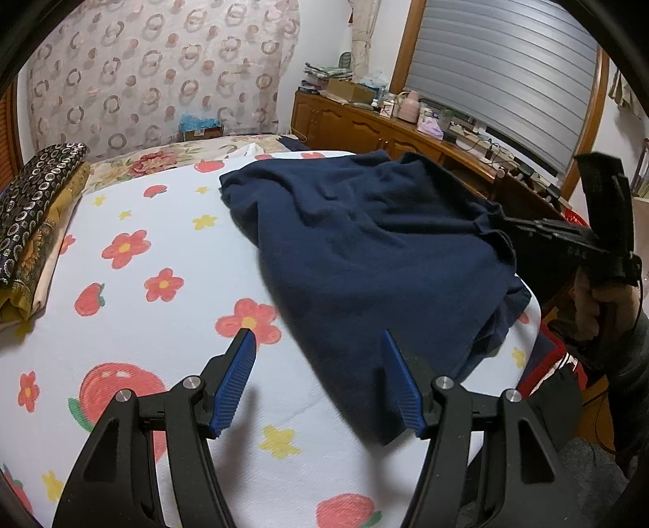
Query: How far does the camera sit from the dark navy garment at (364, 252)?
Result: approx. 8.0 inches
Query: Of the wooden dresser at (397, 134) and the flowered bed sheet at (153, 227), which lies nearer to the camera?
Result: the flowered bed sheet
Query: what's the real distance the dark navy garment at (364, 252) to the wooden dresser at (397, 134)
Result: approx. 54.5 inches
